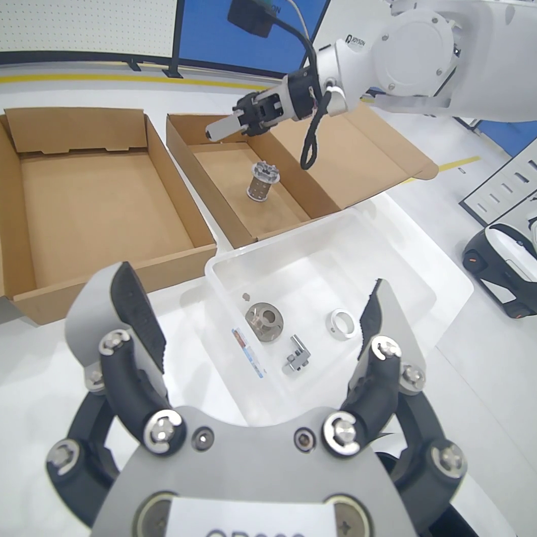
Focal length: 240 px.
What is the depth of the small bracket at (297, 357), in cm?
31.0
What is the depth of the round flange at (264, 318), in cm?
33.4
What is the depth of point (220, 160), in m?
0.522
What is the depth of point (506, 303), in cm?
132.7
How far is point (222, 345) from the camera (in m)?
0.316
